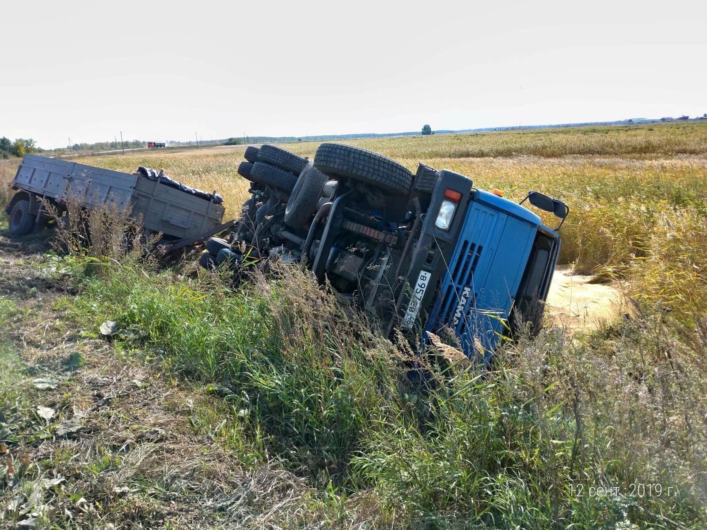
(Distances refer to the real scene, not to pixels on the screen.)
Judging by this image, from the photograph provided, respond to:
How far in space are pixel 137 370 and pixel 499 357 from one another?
280 cm

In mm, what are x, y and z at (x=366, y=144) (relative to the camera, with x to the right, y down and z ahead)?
(1768, -15854, 66375)

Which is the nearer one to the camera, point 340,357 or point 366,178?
point 340,357

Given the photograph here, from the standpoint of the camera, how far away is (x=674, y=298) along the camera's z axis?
17.9ft

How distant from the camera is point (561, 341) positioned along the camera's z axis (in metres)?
2.54

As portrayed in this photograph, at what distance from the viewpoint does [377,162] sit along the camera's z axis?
4578 mm

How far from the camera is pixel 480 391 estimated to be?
3088 millimetres

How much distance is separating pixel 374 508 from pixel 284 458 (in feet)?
2.51

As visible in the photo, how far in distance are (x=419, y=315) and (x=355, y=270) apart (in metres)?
0.82

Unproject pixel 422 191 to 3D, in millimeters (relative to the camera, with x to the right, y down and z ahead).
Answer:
(611, -646, 4473)

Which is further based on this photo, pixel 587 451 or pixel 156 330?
pixel 156 330

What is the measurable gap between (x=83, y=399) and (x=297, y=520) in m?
1.83

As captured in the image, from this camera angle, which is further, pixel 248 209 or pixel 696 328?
pixel 248 209

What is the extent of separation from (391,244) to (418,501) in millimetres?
2303

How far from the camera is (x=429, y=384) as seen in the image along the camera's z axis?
152 inches

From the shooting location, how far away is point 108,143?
79.2 meters

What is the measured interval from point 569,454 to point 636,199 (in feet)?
29.3

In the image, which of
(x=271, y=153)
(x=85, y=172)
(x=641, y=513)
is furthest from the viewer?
(x=85, y=172)

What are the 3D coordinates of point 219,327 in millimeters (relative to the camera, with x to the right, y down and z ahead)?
(-1240, 574, 4680)

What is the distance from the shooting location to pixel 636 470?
230 cm

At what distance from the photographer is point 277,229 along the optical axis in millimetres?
6930

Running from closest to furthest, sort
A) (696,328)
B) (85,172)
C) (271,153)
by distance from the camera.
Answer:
1. (696,328)
2. (271,153)
3. (85,172)

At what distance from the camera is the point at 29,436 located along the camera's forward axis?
3072mm
